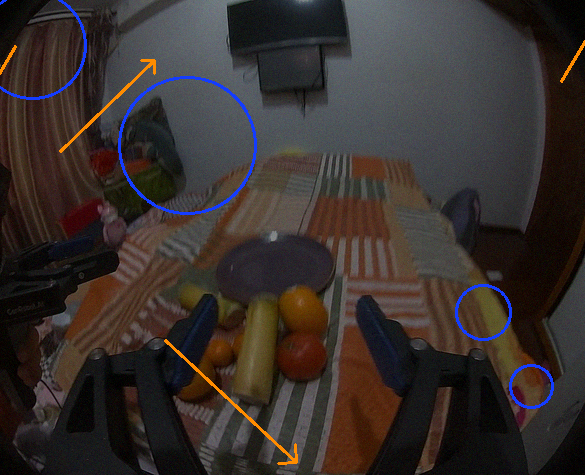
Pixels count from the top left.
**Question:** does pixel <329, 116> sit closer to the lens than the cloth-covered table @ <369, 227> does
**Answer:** No.

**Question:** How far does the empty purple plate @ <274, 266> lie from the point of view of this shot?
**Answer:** 37.6 centimeters.

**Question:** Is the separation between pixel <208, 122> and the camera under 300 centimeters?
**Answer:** Yes.

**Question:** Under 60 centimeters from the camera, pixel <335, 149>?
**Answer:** No.

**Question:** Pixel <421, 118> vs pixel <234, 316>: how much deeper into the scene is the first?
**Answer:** 80.4 centimeters.

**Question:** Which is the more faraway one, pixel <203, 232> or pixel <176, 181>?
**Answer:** Pixel <176, 181>.

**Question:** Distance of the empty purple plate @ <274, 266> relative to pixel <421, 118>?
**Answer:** 138.6 centimeters.

